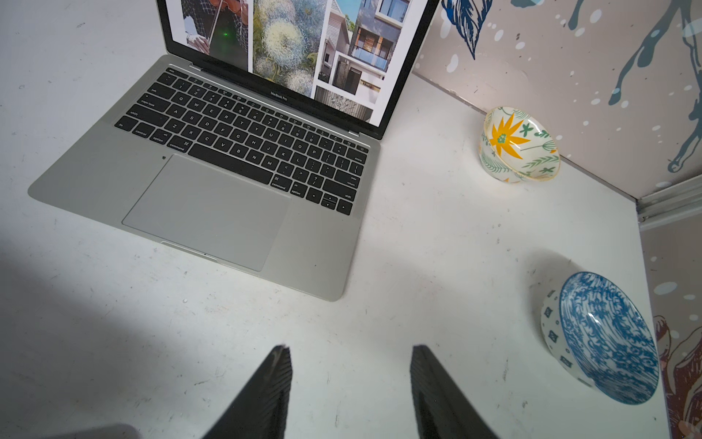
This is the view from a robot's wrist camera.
The along-axis distance from the fingertips to the laptop @ (227, 162) works out to nine inches.
To line up with the laptop @ (227, 162), the gripper must shift left.
